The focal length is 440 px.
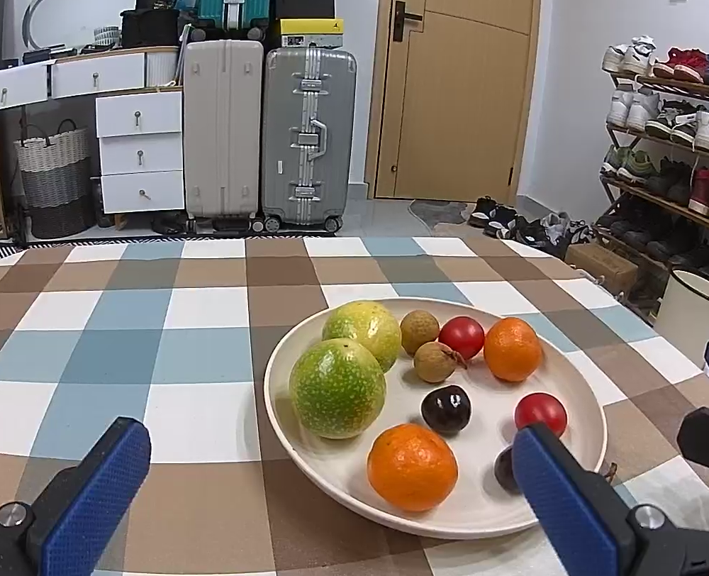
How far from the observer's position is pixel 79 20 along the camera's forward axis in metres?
1.406

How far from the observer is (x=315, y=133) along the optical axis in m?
1.536

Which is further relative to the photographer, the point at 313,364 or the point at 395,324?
the point at 395,324

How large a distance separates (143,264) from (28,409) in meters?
0.210

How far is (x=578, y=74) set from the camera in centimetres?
178.4

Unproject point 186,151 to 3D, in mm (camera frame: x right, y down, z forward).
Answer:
(-621, -512, 1484)

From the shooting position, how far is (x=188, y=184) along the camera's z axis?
1.545 m

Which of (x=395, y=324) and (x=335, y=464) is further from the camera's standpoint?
(x=395, y=324)

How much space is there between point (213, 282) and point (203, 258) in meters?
0.054

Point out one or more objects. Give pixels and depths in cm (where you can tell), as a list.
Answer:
- cream plate [585, 397]: 23.8 cm
- shoe rack [691, 135]
- white bin [691, 305]: 90.9 cm
- checked tablecloth [145, 347]: 27.4 cm

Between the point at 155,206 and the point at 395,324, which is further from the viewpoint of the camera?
the point at 155,206

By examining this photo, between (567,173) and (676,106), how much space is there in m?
0.890

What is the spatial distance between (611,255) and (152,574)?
162.1 centimetres

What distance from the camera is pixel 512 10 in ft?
6.152

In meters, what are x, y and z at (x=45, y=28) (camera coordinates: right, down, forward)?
(-1.407, -1.219, 1.366)

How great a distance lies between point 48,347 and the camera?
0.255 metres

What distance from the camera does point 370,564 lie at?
0.520 feet

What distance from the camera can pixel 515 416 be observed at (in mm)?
231
